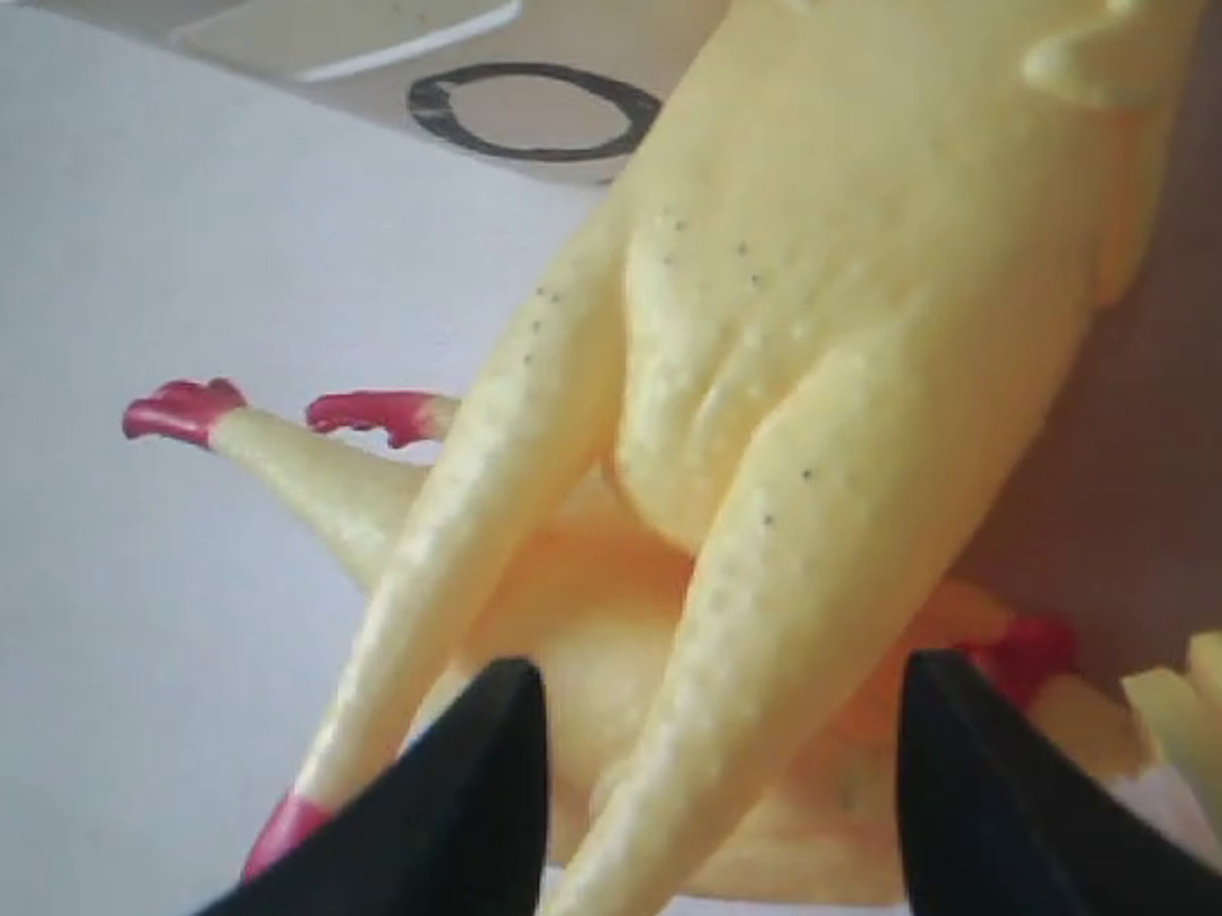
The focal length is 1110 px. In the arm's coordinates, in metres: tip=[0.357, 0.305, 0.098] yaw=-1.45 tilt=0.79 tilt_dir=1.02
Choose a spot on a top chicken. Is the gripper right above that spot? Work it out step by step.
Top chicken: at (862, 329)
Spot straight below the gripper: (1098, 675)
Gap right in the image: about -0.004 m
Gap up in the image: about 0.052 m
Image right, in the arm's axes = (cos(yaw), sin(yaw)) = (cos(-1.45), sin(-1.45)) = (0.121, -0.993)
Image up, in the arm's axes = (-sin(yaw), cos(yaw)) = (0.993, 0.121)
Move = gap right * image right + gap up * image up = -0.004 * (0.121, -0.993) + 0.052 * (0.993, 0.121) = (0.051, 0.010) m
Target = tip + move = (0.357, 0.305) + (0.051, 0.010) = (0.408, 0.315) m
Distance to move = sqrt(0.051^2 + 0.010^2) = 0.052 m
Lined up (within 0.02 m)? 0.052 >= 0.02, so no
